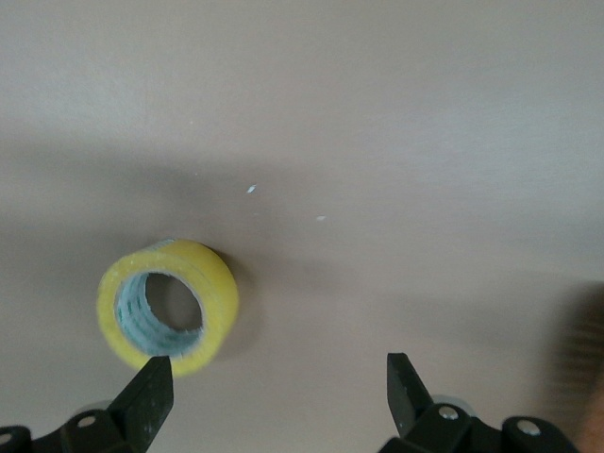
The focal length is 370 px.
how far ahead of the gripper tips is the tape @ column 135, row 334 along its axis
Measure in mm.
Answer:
Approx. 150 mm.
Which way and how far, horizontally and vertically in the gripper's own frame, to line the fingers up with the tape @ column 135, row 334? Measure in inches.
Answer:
It's 5.3 in to the left and 2.0 in down in the gripper's frame.
